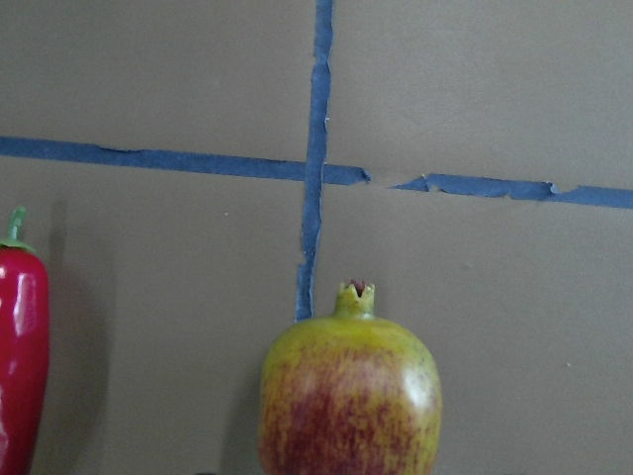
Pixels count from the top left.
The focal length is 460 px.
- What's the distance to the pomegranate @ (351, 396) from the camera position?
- About 15.3 cm
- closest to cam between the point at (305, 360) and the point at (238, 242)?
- The point at (305, 360)
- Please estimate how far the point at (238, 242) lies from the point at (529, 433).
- About 17.3 cm
